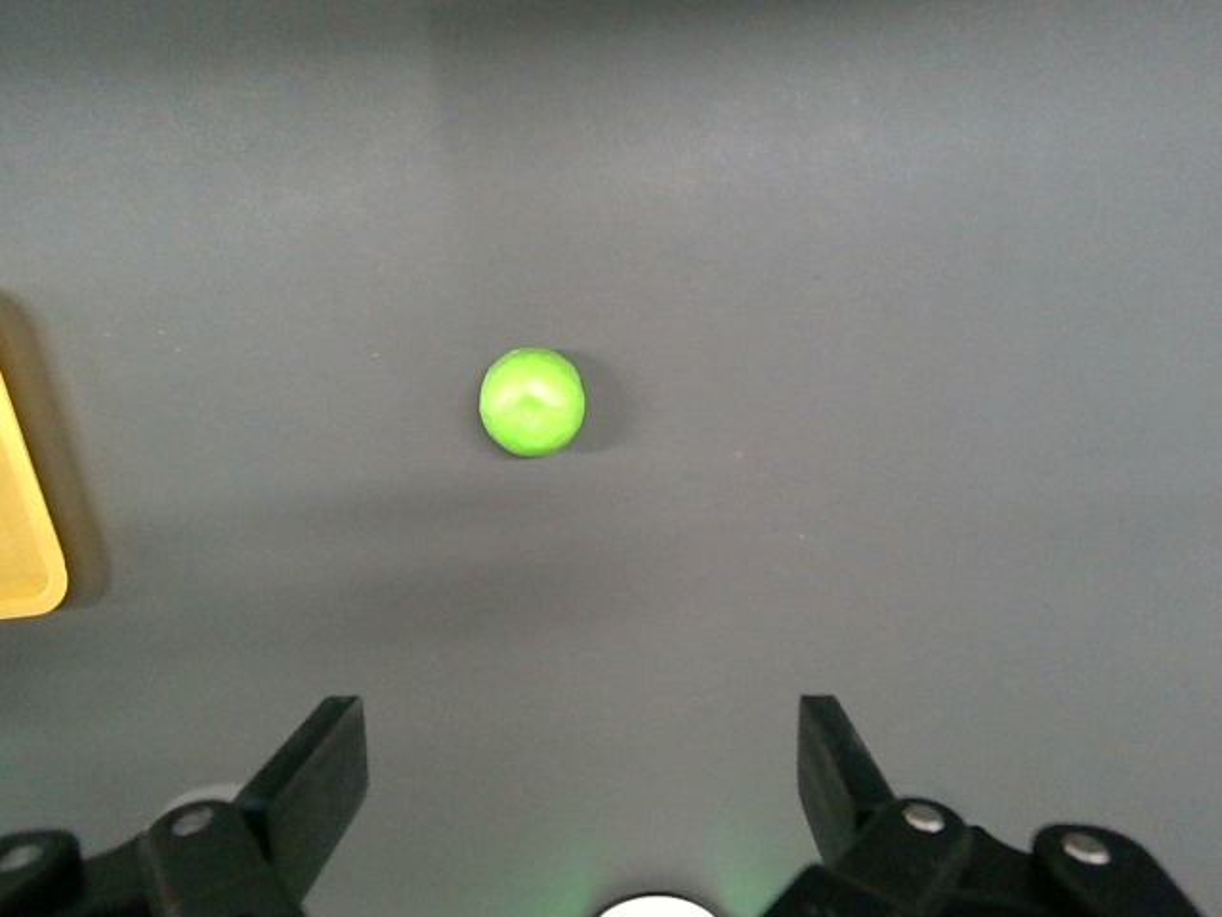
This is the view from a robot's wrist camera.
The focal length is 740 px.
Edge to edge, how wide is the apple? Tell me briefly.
7.6 cm, roughly.

